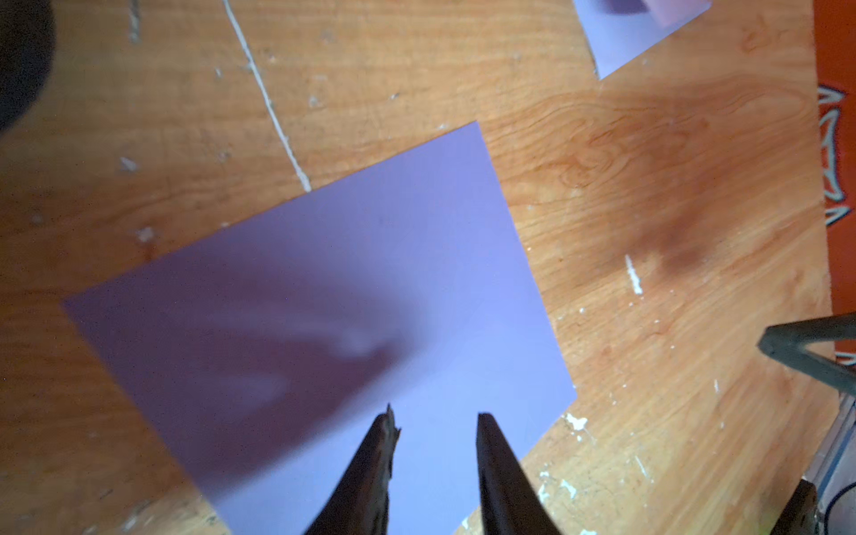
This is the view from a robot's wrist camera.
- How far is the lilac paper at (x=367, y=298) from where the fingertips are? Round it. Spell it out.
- five centimetres
